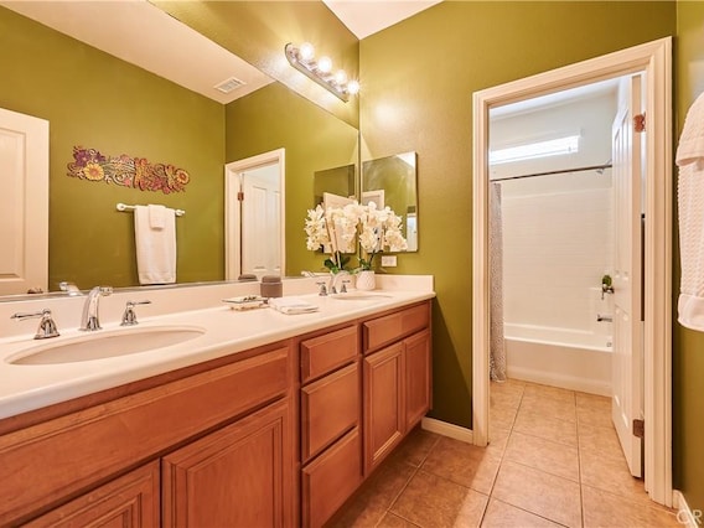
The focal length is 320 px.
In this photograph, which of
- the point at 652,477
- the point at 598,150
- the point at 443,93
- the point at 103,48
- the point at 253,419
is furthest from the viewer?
the point at 598,150

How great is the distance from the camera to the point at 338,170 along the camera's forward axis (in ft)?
7.24

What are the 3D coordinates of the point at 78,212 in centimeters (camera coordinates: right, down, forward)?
(-89, -17, 104)

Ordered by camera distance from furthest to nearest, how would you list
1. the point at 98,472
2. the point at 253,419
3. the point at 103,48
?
1. the point at 103,48
2. the point at 253,419
3. the point at 98,472

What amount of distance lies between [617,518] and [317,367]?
141cm

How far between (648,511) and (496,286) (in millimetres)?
1779

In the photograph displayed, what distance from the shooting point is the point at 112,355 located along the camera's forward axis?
3.15ft

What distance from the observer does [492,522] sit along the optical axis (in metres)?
1.31

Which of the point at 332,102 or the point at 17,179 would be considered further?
the point at 332,102

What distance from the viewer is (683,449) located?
1.38 meters

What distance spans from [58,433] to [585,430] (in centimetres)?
252

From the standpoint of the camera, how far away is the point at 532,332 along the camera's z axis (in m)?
3.40

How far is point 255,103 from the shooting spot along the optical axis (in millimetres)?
1606

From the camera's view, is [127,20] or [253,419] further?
[127,20]

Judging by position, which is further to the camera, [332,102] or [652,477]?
[332,102]

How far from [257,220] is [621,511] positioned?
2.08 metres

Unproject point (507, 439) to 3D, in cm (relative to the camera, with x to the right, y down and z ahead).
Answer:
(91, 103, 192)

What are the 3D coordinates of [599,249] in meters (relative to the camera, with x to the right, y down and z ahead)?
(2.35, -0.14, 3.11)

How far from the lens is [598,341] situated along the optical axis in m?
3.09

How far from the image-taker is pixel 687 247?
3.41ft

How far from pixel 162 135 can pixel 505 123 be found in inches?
133

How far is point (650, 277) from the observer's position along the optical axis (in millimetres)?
1447

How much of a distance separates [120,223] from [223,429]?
0.82 meters
